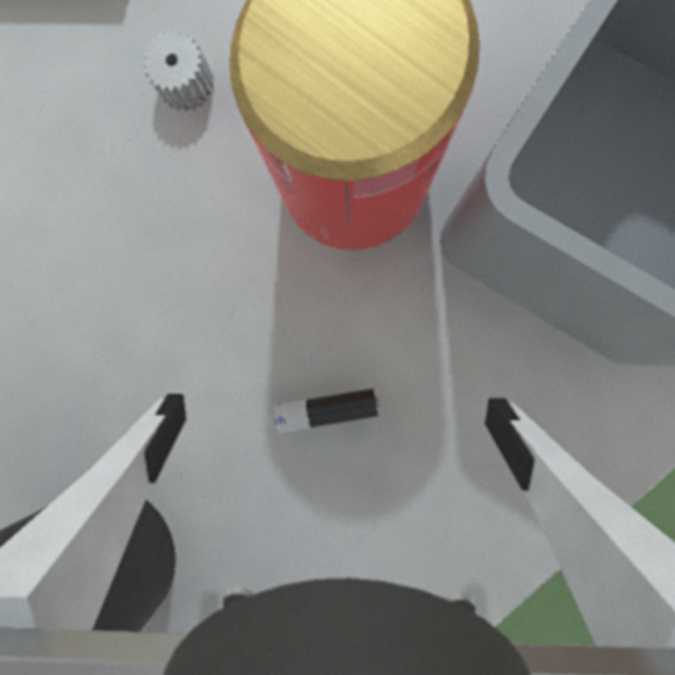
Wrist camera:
the bin at (656, 145) distance from lens: 25 cm.
closer one (the can at (354, 81), the gear at (177, 71)): The can.
sensor-to-spot at (395, 509) distance: 25 cm.
the spot at (127, 279) camera distance: 26 cm.
distance camera to the battery at (327, 411): 24 cm.
